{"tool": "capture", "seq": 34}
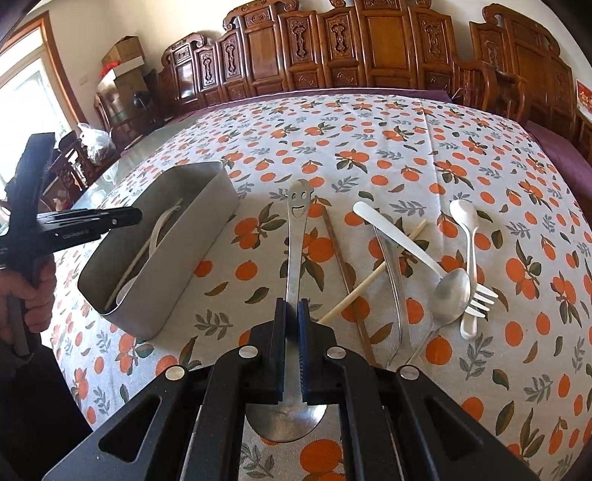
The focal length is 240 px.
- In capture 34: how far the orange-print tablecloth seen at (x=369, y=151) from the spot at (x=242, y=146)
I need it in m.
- About 0.233 meters.
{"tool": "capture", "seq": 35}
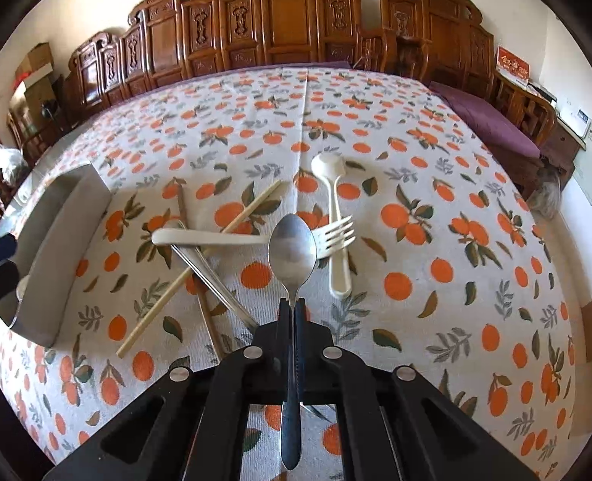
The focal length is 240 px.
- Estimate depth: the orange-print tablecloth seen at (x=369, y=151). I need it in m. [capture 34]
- About 0.306 meters.
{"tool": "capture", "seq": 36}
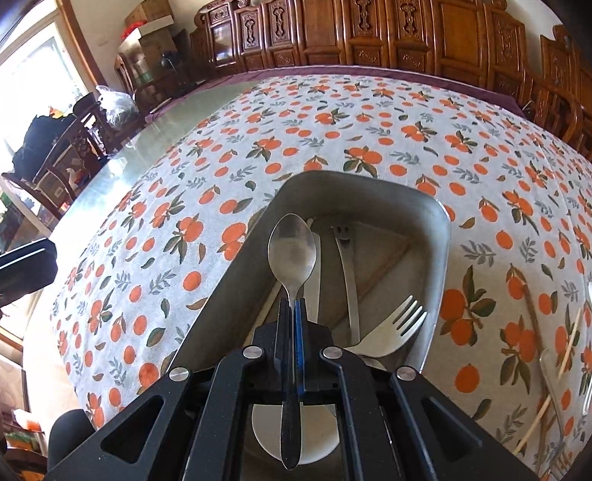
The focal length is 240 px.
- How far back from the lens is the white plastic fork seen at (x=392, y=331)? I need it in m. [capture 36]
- About 0.133 meters.
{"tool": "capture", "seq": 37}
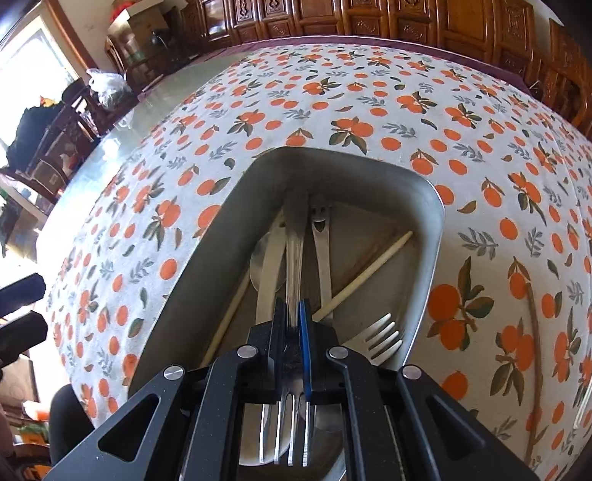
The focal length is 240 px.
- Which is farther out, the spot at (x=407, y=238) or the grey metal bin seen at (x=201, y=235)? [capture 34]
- The grey metal bin seen at (x=201, y=235).
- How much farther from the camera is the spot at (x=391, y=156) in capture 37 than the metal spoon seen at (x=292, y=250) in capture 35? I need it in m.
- 0.060 meters.
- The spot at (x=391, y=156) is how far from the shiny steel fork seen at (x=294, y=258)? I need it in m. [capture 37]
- About 0.141 meters.
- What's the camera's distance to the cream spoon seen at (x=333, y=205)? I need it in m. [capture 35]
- About 0.178 meters.
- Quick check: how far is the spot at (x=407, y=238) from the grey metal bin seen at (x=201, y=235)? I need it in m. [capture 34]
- About 0.191 meters.
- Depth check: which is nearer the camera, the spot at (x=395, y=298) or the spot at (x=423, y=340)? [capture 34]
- The spot at (x=423, y=340).
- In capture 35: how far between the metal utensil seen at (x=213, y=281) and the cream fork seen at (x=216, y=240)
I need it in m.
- About 0.031 meters.
